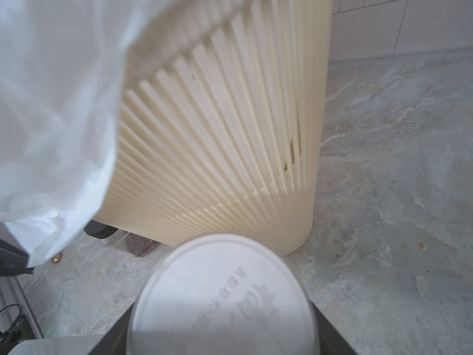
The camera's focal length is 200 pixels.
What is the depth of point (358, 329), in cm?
22.2
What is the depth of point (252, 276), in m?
0.072
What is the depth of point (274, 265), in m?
0.073
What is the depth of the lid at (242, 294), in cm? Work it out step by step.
Real size ≈ 5.8 cm
Edges: (140, 294), (305, 294)
Size in pixels = 305 - 140 = 165 px
Depth = focal length · real size / size in pixels = 200 · 5.8 / 165 = 7.0 cm
